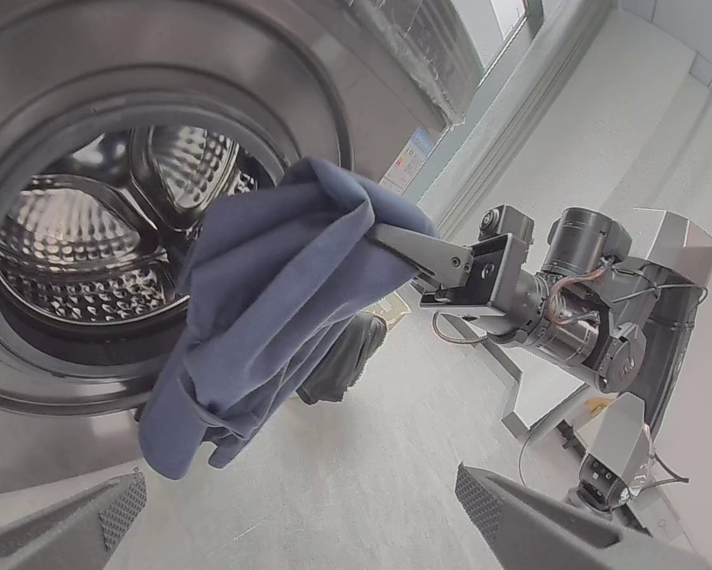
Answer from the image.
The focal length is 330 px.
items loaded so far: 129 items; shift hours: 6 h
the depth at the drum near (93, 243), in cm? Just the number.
46.7
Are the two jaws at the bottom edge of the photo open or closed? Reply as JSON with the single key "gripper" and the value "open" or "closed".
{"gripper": "open"}
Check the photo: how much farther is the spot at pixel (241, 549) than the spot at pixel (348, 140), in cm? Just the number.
16.3
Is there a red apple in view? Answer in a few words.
No, there isn't.
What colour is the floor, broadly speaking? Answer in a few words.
Light grey
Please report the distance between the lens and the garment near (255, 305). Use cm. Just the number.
19.5
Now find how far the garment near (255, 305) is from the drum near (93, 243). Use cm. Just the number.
48.8
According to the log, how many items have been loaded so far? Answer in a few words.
129 items
